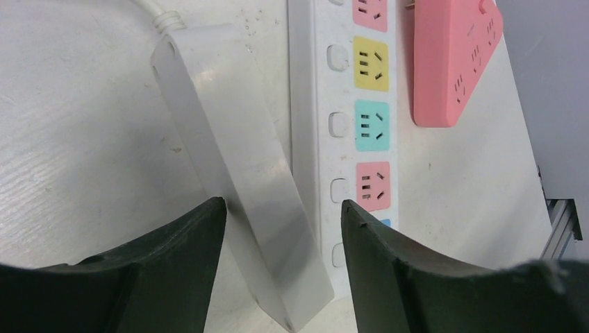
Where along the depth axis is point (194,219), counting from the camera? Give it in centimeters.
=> Around 11.2 centimeters
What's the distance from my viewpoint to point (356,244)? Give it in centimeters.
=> Around 11.3 centimeters
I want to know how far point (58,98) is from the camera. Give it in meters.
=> Around 0.137 meters
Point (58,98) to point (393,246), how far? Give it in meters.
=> Around 0.156 meters
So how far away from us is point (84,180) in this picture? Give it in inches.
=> Around 5.6 inches
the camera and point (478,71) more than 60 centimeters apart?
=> No
